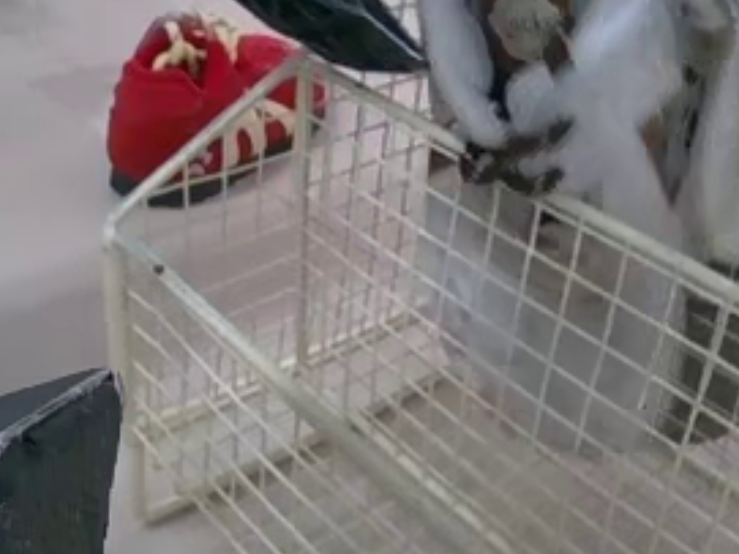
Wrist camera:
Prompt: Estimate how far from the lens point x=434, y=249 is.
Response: 28.1 centimetres.

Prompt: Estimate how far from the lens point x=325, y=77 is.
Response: 28.3 centimetres.

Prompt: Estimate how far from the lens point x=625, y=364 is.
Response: 26.5 centimetres.

